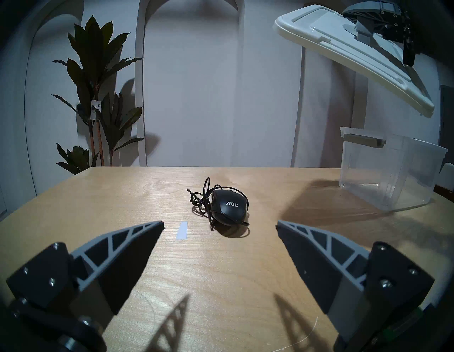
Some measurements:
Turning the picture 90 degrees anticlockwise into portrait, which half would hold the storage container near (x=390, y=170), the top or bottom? Top
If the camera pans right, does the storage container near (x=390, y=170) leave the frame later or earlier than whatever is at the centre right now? Later
